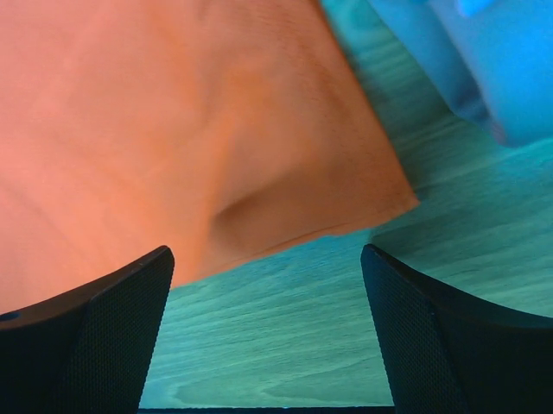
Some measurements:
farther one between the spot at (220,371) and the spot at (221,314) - The spot at (220,371)
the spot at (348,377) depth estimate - 20 cm
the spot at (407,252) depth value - 15 cm
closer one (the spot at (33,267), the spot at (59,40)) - The spot at (59,40)
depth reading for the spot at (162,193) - 18 cm
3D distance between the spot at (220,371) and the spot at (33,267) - 18 cm
